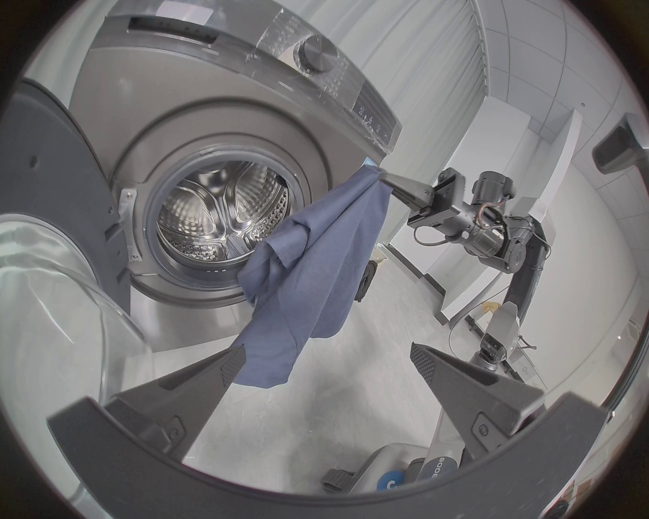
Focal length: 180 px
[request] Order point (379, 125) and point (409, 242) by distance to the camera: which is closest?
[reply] point (379, 125)
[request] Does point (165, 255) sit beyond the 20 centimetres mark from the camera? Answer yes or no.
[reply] yes
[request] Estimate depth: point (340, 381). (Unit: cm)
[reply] 66.0
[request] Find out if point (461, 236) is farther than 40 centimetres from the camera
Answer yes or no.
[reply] no
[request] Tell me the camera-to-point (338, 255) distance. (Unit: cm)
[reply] 21.7
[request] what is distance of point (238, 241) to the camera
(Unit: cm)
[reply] 63.1
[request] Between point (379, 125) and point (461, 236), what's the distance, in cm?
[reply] 28.8
